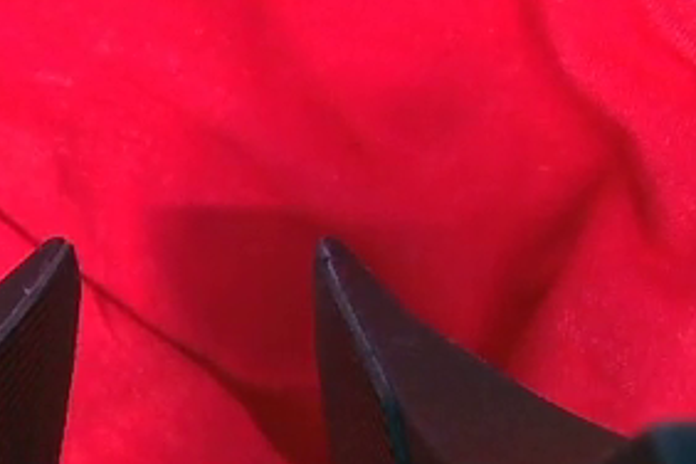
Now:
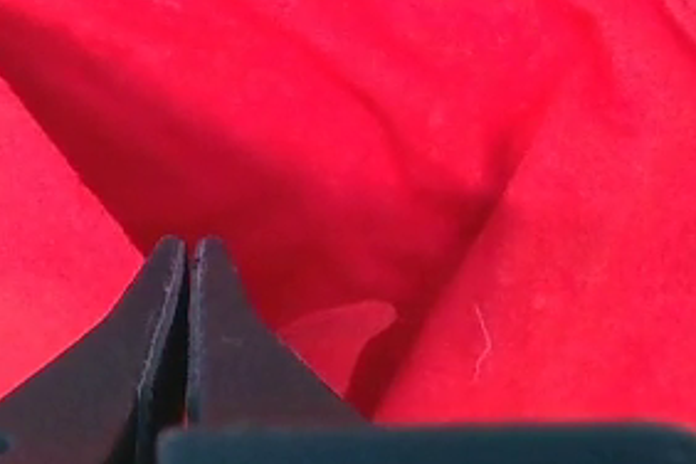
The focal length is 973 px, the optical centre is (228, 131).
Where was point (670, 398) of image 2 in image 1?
out of view
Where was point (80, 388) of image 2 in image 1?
on the gripper
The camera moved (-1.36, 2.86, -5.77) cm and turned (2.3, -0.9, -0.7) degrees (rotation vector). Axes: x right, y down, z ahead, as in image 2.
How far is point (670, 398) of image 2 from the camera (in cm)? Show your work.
Same point in image 1: out of view, so can't triangulate
Estimated depth ~ 19.0 cm
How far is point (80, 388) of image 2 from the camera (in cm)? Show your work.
Same point in image 1: it moves with the camera, so can't triangulate
Estimated depth ~ 8.9 cm
